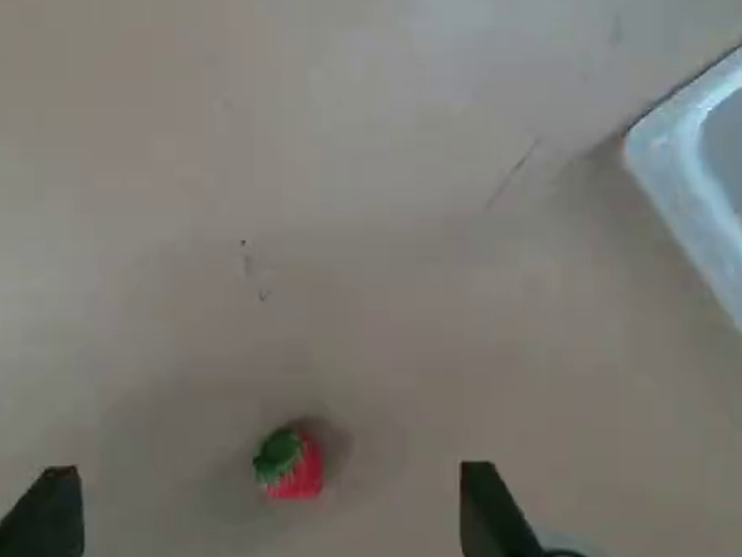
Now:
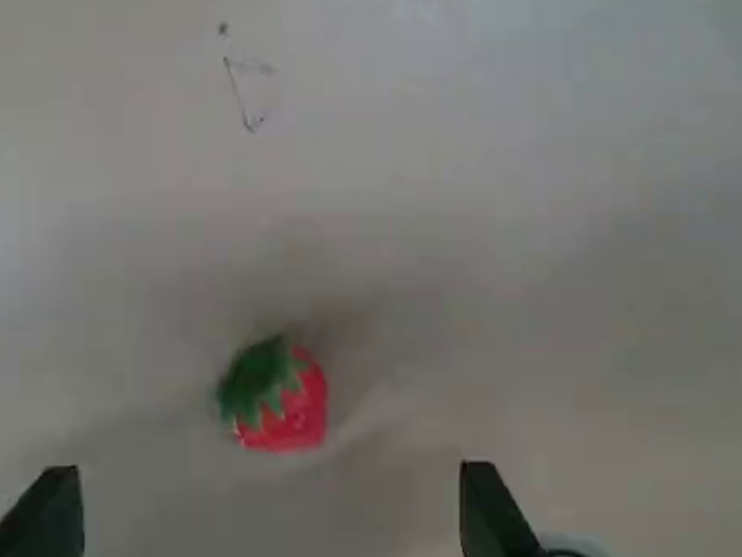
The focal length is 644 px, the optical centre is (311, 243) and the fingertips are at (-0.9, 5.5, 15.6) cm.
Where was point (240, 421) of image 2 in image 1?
[267, 481]
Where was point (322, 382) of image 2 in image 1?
[317, 456]
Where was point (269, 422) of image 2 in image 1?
[283, 482]
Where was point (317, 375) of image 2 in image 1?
[314, 451]
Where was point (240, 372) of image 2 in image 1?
[266, 451]
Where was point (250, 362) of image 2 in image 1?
[272, 444]
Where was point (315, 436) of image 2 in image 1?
[316, 493]
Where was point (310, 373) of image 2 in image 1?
[309, 449]
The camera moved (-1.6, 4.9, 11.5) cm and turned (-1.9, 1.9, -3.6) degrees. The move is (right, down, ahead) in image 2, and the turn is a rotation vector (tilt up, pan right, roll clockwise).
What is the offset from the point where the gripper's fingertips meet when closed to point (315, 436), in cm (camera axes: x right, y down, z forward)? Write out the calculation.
Match in image 1: (316, 493)
Lens distortion: small
Without the rotation = (316, 493) rotated by (1.9, -1.9, 3.6) degrees = (280, 468)
Shift in x = 280 - 315 = -35 px
Pixels from centre = 280 - 311 = -31 px
Depth = (focal length * move right - pixels from centre * move ahead) / shift = (644 * (-1.6) - (-31) * 11.5) / (-35) = (-1030.4 - (-356.5)) / (-35) = -673.9 / (-35) = 19.3 cm
Right of the camera = (x - centre x) * depth / focal length = (315 - 311) * 19.3 / 644 = 0.1 cm
Down from the camera = (y - centre y) * depth / focal length = (436 - 243) * 19.3 / 644 = 5.8 cm
From the fingertips = (right, down, depth) - fingertips = (0.1, 5.8, 19.3) - (-0.9, 5.5, 15.6) = (1.0, 0.3, 3.7) cm
Is that point where the fingertips would close? no
